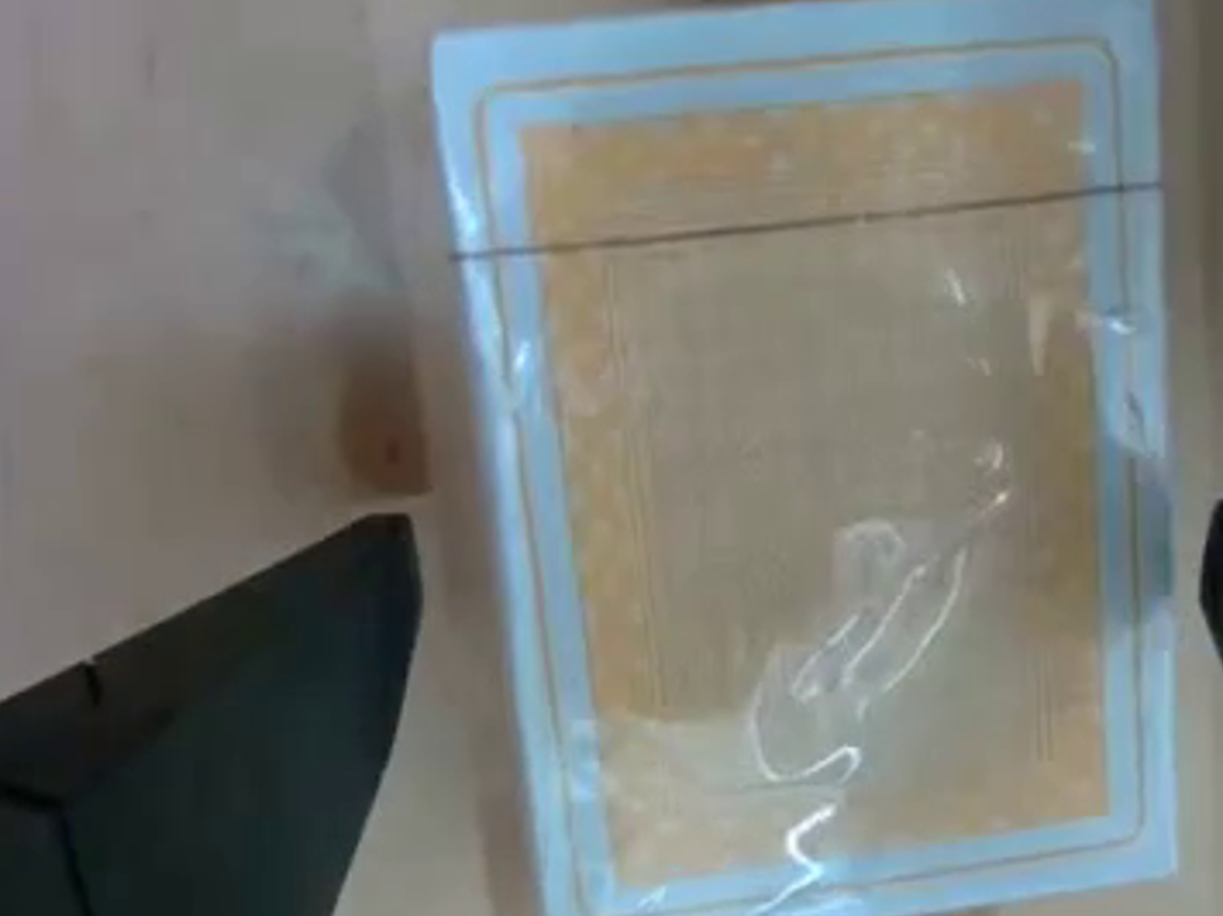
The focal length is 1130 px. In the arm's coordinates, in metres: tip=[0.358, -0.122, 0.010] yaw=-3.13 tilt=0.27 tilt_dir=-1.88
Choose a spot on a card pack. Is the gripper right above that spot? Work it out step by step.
Card pack: at (811, 442)
Where the gripper would land: (838, 572)
Gap right in the image: about -0.003 m
Gap up in the image: about 0.013 m
Image right, in the arm's axes = (cos(yaw), sin(yaw)) = (cos(-3.13), sin(-3.13)) = (-1.000, -0.012)
Image up, in the arm's axes = (-sin(yaw), cos(yaw)) = (0.012, -1.000)
Move = gap right * image right + gap up * image up = -0.003 * (-1.000, -0.012) + 0.013 * (0.012, -1.000) = (0.003, -0.013) m
Goal = tip + move = (0.358, -0.122) + (0.003, -0.013) = (0.361, -0.135) m
Distance to move = sqrt(0.003^2 + (-0.013)^2) = 0.013 m
Lined up (within 0.02 m)? 0.013 < 0.02, so yes
